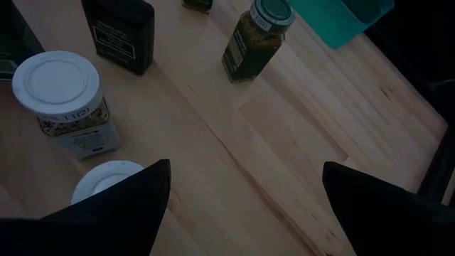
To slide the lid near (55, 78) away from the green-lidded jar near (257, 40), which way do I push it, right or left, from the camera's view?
left

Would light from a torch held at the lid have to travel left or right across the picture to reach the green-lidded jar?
right

